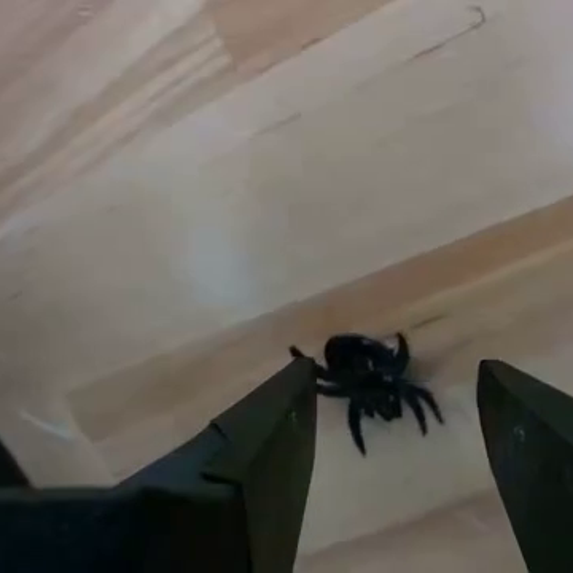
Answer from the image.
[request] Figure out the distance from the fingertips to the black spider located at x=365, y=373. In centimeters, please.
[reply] 0.8 centimeters.
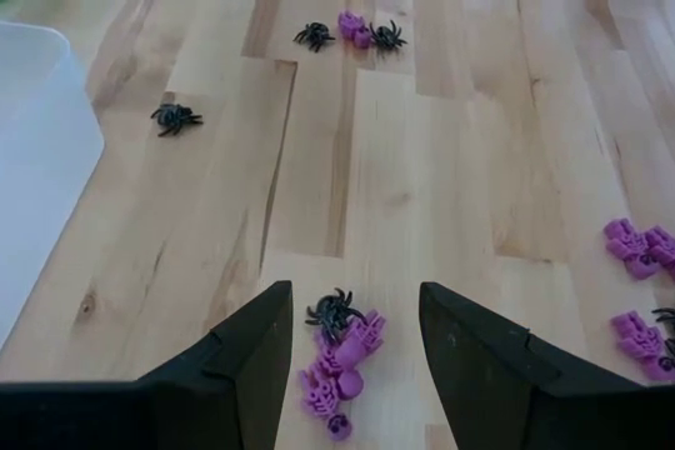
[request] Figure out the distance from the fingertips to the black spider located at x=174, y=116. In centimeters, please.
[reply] 20.6 centimeters.
